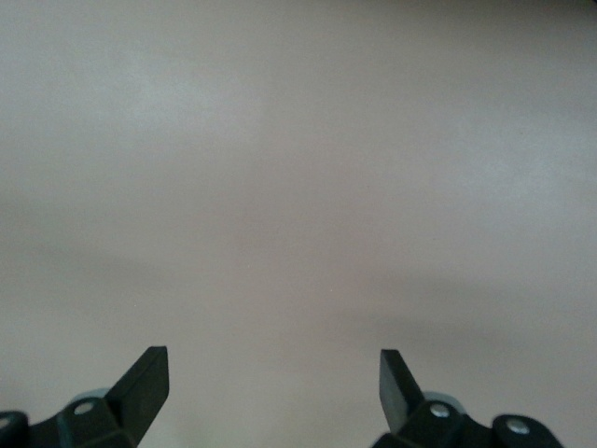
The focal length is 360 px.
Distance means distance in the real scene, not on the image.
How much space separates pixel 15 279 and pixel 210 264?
1.062ft

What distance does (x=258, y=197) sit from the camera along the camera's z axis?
55.0 centimetres

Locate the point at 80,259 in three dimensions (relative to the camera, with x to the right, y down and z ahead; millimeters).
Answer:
(-352, 54, 573)

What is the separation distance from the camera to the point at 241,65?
52.4 centimetres

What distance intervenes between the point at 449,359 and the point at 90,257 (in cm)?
59.7

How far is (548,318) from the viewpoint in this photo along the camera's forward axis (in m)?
0.56

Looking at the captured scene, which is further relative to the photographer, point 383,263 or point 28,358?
point 28,358

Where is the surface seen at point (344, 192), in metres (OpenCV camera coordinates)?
(0.066, -0.049, 0.544)

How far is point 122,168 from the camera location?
0.55 m

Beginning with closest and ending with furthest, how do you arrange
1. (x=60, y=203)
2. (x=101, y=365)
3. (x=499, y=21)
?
1. (x=499, y=21)
2. (x=60, y=203)
3. (x=101, y=365)

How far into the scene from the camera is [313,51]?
1.697 feet

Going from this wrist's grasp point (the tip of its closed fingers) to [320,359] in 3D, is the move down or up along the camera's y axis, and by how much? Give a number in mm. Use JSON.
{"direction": "down", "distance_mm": 157}

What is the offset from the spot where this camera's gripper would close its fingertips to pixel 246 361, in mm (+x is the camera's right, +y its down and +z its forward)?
(-78, 163, 424)

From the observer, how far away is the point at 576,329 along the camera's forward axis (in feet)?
1.83

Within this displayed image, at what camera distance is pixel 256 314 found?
576 mm

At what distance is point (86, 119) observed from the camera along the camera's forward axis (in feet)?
1.78

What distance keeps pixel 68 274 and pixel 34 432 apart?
561 millimetres

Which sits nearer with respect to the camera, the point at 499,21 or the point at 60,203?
the point at 499,21

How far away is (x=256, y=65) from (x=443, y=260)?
1.328 feet

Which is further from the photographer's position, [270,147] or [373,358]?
[373,358]

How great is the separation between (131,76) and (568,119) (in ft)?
2.10

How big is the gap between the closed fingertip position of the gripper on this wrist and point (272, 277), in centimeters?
40.5

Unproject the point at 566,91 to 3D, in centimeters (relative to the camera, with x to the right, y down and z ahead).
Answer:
(38.1, -19.2, 51.3)

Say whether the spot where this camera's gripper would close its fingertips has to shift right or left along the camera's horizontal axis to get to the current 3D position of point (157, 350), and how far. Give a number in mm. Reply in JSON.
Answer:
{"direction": "left", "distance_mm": 45}

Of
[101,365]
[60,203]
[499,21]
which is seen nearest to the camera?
[499,21]

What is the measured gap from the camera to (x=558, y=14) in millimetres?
499

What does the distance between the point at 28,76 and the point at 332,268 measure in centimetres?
54.2
